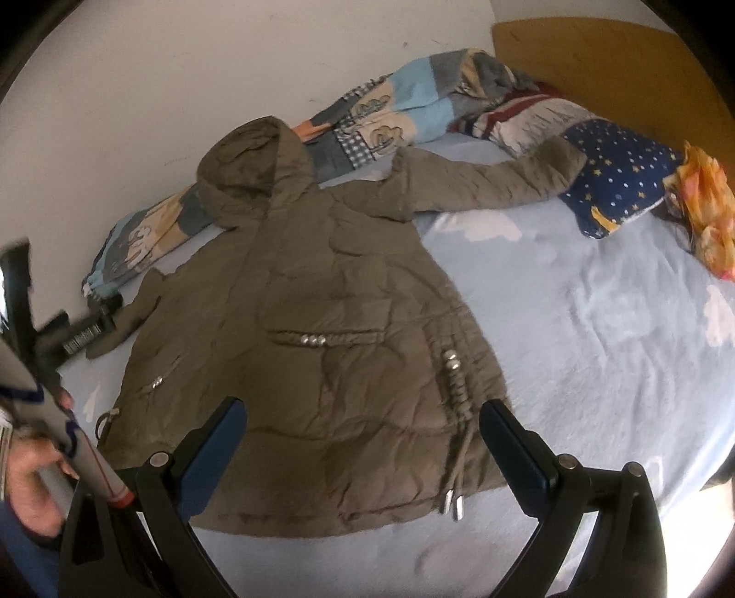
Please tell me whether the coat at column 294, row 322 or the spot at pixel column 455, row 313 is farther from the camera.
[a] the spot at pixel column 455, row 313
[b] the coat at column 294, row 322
b
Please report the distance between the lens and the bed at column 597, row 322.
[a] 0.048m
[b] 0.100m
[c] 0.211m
c
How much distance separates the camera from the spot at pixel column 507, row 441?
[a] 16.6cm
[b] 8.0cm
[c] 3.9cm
b
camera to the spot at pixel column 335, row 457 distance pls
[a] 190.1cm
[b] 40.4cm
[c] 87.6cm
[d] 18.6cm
d
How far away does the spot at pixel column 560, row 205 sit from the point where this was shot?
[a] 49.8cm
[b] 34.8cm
b
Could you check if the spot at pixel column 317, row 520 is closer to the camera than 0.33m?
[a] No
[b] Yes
b
